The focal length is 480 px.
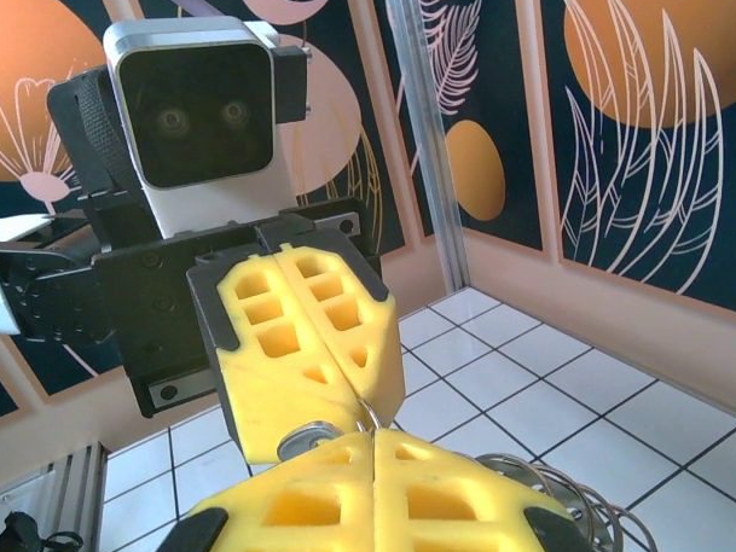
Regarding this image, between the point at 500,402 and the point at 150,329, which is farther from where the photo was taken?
the point at 500,402

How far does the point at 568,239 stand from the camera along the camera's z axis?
690 mm

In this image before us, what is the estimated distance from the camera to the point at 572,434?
1.830ft

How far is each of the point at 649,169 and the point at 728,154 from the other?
0.084 metres

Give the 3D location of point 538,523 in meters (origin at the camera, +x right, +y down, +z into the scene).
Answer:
(0.021, 0.031, 0.059)

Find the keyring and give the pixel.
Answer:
(572, 495)

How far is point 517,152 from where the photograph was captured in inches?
28.07

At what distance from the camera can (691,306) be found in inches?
21.75

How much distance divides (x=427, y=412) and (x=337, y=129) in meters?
0.486

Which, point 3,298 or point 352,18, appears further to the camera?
point 352,18

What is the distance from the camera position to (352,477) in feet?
0.235

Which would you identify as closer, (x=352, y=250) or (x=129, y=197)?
(x=352, y=250)

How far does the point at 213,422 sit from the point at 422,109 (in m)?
0.638

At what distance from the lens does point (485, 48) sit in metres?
0.691

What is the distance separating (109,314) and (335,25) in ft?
2.443

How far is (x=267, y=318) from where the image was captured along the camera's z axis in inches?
5.22

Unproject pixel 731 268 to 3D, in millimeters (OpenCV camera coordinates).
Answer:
(378, -8, 495)

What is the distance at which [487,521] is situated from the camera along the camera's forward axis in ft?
0.210
